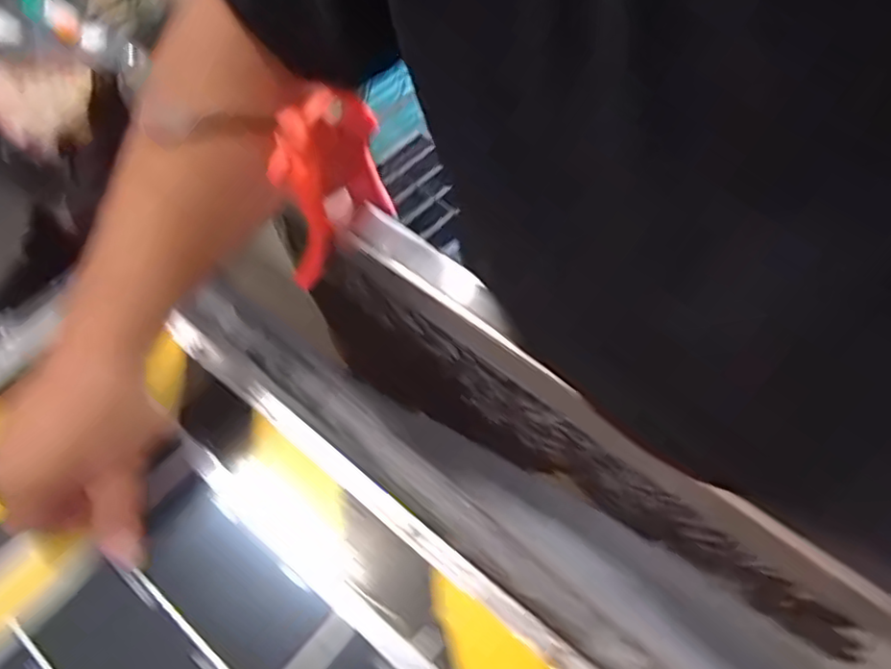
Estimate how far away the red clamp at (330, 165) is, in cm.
38.1
